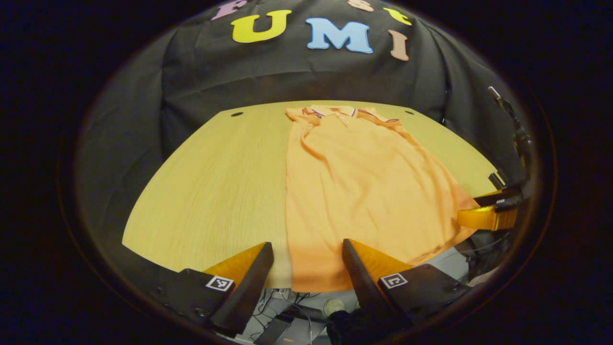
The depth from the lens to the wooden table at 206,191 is 23.0 cm.
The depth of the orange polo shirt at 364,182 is 23.5 cm.
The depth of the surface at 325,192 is 22.2 cm.
